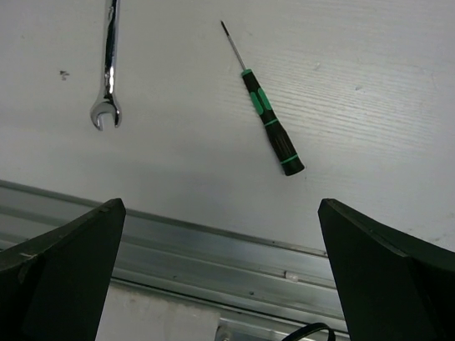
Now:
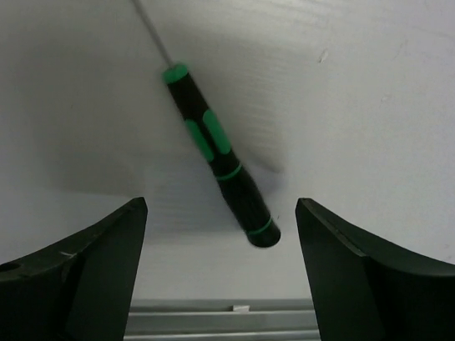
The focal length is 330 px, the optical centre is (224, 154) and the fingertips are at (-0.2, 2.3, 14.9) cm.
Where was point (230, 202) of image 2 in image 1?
[272, 140]
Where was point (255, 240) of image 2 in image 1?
[287, 167]
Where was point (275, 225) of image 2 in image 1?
[300, 160]
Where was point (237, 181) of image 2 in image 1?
[275, 125]
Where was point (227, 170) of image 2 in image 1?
[269, 119]
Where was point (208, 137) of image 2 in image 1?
[260, 100]
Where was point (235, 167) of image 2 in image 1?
[274, 118]
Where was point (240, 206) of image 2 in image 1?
[277, 142]
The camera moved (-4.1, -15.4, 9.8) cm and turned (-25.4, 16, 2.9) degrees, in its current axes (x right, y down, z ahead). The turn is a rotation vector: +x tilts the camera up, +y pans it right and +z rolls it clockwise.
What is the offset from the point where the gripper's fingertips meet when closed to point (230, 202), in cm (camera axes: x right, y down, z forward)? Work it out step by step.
Match in image 1: (272, 140)
Lens distortion: small
Corrected for the turn = (272, 140) rotated by (25.4, -16, -2.9) degrees = (173, -21)
Parallax in y = -21 - 202 = -223 px
Pixels from centre = -21 - 154 = -175 px
Depth = (focal length * move down - pixels from centre * move ahead) / parallax = (330 * (-15.4) - (-175) * 9.8) / (-223) = (-5082 - (-1715)) / (-223) = -3367 / (-223) = 15.1 cm
Right of the camera = (x - centre x) * depth / focal length = (230 - 224) * 15.1 / 330 = 0.3 cm
Down from the camera = (y - centre y) * depth / focal length = (202 - 154) * 15.1 / 330 = 2.2 cm
From the fingertips = (right, down, depth) - fingertips = (0.3, 2.2, 15.1) - (-0.2, 2.3, 14.9) = (0.5, -0.1, 0.2) cm
Between the fingers? yes
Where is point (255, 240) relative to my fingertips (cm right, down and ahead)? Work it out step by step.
Match in image 1: (287, 167)
Lens distortion: small
Corrected for the turn = (287, 167) rotated by (25.4, -16, -2.9) degrees = (190, 12)
Parallax in y = 12 - 240 = -228 px
Pixels from centre = 12 - 154 = -142 px
Depth = (focal length * move down - pixels from centre * move ahead) / parallax = (330 * (-15.4) - (-142) * 9.8) / (-228) = (-5082 - (-1391.6)) / (-228) = -3690.4 / (-228) = 16.2 cm
Right of the camera = (x - centre x) * depth / focal length = (255 - 224) * 16.2 / 330 = 1.5 cm
Down from the camera = (y - centre y) * depth / focal length = (240 - 154) * 16.2 / 330 = 4.2 cm
From the fingertips = (right, down, depth) - fingertips = (1.5, 4.2, 16.2) - (-0.2, 2.3, 14.9) = (1.7, 1.9, 1.3) cm
Between the fingers? no
